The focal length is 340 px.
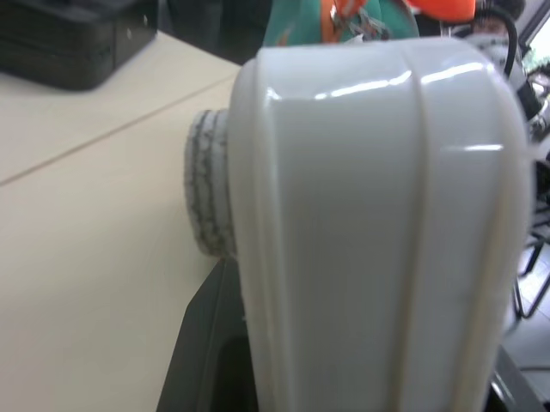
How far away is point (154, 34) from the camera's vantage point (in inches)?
21.90

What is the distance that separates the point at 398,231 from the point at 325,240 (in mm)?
11

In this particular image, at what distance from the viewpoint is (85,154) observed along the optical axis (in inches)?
12.61

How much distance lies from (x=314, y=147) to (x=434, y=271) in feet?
0.092

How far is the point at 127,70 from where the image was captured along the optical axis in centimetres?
46.7

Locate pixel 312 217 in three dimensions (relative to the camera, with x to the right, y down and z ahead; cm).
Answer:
(0.6, 0.2, 5.2)

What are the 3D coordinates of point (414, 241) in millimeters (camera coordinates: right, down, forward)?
(22, 5, 53)

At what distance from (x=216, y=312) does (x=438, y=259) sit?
40mm

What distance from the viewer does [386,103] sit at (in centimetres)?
5.1

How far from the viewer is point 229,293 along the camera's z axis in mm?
68

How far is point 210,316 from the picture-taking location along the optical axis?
6.4 cm

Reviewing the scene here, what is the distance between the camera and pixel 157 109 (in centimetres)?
41.7

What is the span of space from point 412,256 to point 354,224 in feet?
0.036

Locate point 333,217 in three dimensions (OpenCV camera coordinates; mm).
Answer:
(9, 2, 52)

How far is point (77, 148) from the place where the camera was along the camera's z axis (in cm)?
32.3

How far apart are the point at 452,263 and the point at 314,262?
0.073 feet

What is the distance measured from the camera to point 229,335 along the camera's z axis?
0.060 metres
